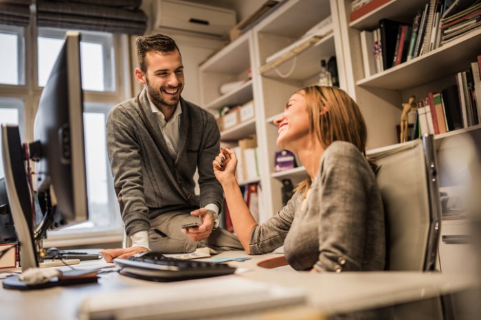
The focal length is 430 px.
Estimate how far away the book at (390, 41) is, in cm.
228.1
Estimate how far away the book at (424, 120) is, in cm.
213.3
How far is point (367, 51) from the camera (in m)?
2.391
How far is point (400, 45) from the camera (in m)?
2.248
